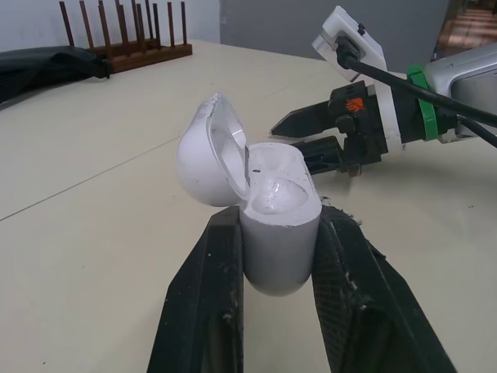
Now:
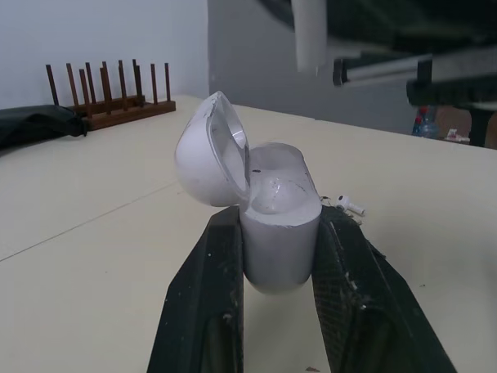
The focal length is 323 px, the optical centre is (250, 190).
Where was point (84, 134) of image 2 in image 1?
[107, 76]
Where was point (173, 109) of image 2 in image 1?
[190, 53]
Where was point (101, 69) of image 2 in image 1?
[118, 8]
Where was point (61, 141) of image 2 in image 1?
[85, 83]
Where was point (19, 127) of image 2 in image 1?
[43, 67]
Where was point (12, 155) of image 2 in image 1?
[40, 95]
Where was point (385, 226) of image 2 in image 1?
[422, 157]
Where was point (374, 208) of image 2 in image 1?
hidden
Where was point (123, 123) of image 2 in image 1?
[143, 66]
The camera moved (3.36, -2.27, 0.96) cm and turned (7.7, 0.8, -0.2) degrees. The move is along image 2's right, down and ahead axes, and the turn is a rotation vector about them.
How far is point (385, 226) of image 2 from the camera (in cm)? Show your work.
Same point in image 1: (422, 157)
Lens distortion: small
With the camera's turn undone = (422, 157) rotated by (-7.7, -0.8, 0.2) degrees = (416, 201)
Disparity in x = 416 - 385 = 31 px
Pixels from centre = 416 - 250 = 166 px
Depth = (focal length * move right - pixels from centre * move ahead) / disparity = (323 * 3.36 - 166 * 0.96) / 31 = (1085.28 - 159.36) / 31 = 925.92 / 31 = 29.9 cm
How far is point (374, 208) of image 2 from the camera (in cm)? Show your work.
Same point in image 1: hidden, so can't triangulate
Depth: about 32.3 cm
